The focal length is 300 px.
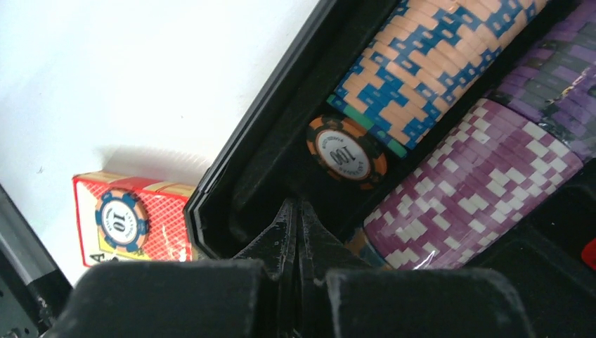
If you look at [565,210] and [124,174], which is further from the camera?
[124,174]

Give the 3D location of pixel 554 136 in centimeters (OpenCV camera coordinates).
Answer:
(7.7, -1.0, 9.1)

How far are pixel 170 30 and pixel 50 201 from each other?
17.4cm

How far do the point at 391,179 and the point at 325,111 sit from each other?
4.0 centimetres

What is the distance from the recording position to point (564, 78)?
0.295 feet

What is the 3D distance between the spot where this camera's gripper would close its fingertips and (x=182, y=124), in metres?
0.090

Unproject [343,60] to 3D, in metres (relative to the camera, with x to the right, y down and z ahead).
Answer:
(0.016, -0.042, 0.117)

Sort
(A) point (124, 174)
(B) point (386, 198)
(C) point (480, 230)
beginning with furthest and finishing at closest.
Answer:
1. (A) point (124, 174)
2. (B) point (386, 198)
3. (C) point (480, 230)

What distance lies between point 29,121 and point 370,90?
25.9cm

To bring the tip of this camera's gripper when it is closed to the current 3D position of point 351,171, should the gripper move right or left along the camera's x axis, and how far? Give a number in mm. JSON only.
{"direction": "right", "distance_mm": 23}

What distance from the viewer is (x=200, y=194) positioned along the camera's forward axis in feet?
0.426

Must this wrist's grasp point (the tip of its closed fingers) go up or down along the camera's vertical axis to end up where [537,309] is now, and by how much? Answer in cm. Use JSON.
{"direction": "down", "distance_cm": 4.6}

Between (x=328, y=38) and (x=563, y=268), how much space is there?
13.2 centimetres

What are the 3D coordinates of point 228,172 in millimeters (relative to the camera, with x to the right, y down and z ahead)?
(-31, 1, 129)

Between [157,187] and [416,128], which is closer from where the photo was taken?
[416,128]

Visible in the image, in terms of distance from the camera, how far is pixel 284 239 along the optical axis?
0.303 feet

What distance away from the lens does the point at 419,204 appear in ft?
0.362

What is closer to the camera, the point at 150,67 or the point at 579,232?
the point at 579,232

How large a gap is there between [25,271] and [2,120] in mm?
133

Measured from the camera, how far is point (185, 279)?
0.105 feet

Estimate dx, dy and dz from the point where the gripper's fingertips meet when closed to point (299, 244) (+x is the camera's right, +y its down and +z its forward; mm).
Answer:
(1, 5, -60)

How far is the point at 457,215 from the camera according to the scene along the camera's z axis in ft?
0.340

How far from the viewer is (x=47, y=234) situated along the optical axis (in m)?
0.247

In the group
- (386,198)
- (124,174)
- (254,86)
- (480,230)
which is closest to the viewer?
(480,230)

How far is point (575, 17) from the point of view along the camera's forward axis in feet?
0.301

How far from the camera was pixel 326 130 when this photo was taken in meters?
0.123

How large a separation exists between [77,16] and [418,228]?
236 mm
